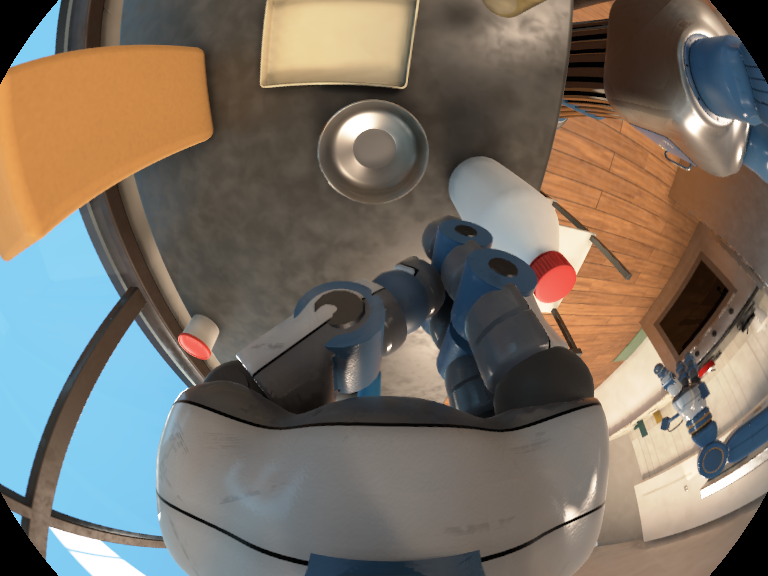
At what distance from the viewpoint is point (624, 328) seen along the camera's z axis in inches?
82.58

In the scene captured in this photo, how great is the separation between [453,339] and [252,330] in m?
0.718

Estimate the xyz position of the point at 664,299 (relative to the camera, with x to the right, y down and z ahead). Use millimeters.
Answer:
(3049, 125, 1665)

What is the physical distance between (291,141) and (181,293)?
546 millimetres

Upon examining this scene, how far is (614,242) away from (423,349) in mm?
1875

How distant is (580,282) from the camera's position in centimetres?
169.3

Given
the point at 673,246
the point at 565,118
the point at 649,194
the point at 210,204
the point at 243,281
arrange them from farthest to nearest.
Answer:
1. the point at 673,246
2. the point at 649,194
3. the point at 565,118
4. the point at 243,281
5. the point at 210,204

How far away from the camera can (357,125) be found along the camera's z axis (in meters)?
0.341

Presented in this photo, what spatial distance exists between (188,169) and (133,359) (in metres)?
0.776

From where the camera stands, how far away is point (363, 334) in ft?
0.219

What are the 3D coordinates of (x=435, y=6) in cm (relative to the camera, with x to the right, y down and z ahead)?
(7.5, -40.9, 21.6)

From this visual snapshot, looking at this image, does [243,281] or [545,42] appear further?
[243,281]

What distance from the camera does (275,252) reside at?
0.507m

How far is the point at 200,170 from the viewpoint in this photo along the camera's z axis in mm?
381

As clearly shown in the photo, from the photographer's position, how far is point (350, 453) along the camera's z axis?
29mm

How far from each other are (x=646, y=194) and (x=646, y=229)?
1.109ft

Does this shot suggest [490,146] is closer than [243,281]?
Yes

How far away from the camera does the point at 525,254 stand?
0.227 metres

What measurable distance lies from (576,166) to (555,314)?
913 mm

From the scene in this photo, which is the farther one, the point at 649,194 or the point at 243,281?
the point at 649,194

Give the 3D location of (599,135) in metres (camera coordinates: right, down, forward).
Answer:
(1.266, -0.896, 0.979)

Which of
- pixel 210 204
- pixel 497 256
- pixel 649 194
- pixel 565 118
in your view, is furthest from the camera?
pixel 649 194

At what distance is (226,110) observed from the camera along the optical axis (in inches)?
12.42
